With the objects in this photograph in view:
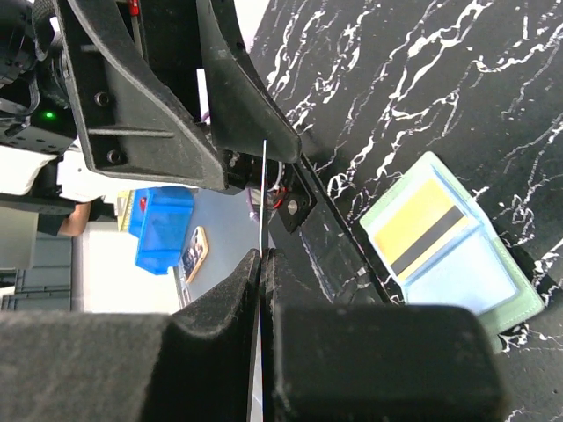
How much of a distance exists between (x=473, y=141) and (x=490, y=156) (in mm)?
20

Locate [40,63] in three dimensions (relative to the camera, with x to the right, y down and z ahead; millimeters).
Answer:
(-159, -99, 225)

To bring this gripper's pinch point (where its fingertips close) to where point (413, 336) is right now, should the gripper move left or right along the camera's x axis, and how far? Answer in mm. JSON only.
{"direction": "right", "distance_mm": 21}

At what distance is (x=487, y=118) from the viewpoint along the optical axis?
0.276m

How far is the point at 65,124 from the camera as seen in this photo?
27.1 centimetres

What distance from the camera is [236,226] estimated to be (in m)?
0.652

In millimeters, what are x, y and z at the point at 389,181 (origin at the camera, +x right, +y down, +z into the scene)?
(110, -34, 355)

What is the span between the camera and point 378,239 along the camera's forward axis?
0.345 meters

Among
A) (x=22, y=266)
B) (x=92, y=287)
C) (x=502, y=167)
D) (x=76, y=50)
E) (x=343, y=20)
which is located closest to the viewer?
(x=76, y=50)

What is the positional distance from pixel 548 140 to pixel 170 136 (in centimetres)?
25.3

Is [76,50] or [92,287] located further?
[92,287]

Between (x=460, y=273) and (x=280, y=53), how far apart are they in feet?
1.440

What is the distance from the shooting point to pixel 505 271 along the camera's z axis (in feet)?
0.766

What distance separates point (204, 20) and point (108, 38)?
63 millimetres

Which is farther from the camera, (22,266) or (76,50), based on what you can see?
(22,266)

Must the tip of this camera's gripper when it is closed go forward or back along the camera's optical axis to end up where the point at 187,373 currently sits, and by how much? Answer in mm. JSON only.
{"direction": "back", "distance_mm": 102}

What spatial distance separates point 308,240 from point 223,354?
41.3 cm

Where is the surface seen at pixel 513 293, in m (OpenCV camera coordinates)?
(0.150, 0.051, 0.222)

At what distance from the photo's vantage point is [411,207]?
1.034ft

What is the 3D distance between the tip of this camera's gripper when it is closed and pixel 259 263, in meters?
0.014

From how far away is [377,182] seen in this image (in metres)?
0.368

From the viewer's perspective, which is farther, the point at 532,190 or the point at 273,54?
the point at 273,54

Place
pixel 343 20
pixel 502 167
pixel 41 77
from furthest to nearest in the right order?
1. pixel 343 20
2. pixel 502 167
3. pixel 41 77

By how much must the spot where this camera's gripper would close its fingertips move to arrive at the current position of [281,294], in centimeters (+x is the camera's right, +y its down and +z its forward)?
(0.8, 0.4, -5.8)

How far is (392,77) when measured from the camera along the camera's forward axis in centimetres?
35.9

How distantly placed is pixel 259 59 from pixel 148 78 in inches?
19.65

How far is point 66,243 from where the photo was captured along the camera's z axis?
235.6 cm
